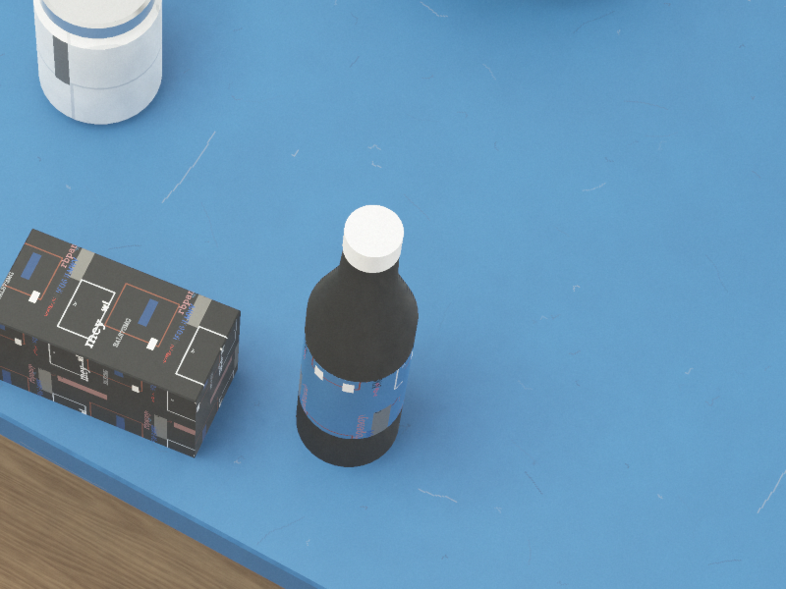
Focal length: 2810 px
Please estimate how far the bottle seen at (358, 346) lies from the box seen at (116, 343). My estimate is 0.15 metres.
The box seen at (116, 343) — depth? Estimated at 1.55 metres.
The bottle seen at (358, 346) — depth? Estimated at 1.48 metres.
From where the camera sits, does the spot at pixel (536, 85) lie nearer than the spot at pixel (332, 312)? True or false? False.
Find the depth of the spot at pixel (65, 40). Maybe 1.62 metres.
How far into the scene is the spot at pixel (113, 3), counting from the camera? 1.61 metres or so.
